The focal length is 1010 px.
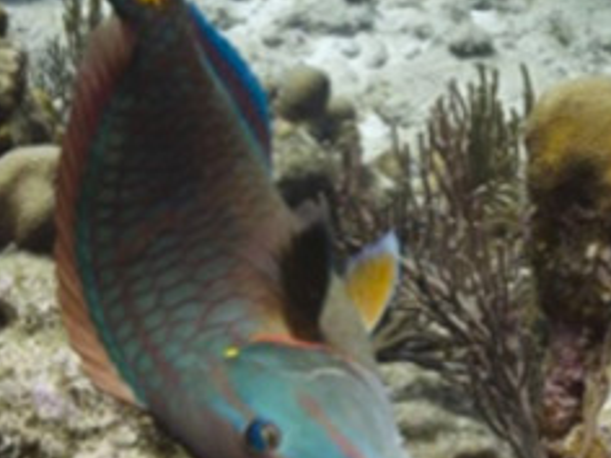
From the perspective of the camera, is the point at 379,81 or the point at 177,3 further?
the point at 379,81

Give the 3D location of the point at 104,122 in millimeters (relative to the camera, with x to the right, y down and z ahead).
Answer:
(-259, -137, 1303)

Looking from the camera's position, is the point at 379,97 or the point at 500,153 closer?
the point at 500,153

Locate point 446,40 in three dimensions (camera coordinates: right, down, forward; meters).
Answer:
(1.25, -1.68, 8.97)

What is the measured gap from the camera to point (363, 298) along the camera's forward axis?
1.42 metres

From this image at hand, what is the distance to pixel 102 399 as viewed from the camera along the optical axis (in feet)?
9.90

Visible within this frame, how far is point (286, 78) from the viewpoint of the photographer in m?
7.43

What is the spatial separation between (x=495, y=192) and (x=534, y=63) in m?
3.72

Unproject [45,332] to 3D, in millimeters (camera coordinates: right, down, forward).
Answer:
(-847, 337, 3285)

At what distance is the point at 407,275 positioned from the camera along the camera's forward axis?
4158mm

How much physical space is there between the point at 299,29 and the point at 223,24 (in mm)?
674

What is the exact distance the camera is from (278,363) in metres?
1.31

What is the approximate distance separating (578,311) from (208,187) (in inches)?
94.8

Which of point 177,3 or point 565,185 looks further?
point 565,185

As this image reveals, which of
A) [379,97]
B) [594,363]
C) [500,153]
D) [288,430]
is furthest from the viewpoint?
[379,97]

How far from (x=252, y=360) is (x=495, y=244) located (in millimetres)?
2859

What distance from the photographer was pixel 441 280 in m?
3.96

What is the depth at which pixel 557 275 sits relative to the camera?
352 cm

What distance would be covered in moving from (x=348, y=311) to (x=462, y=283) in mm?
2581

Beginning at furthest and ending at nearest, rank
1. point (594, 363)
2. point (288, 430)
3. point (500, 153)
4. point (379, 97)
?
point (379, 97) → point (500, 153) → point (594, 363) → point (288, 430)

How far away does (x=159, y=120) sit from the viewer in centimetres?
132

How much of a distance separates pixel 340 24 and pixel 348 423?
26.8 ft

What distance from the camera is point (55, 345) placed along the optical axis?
3.20 meters
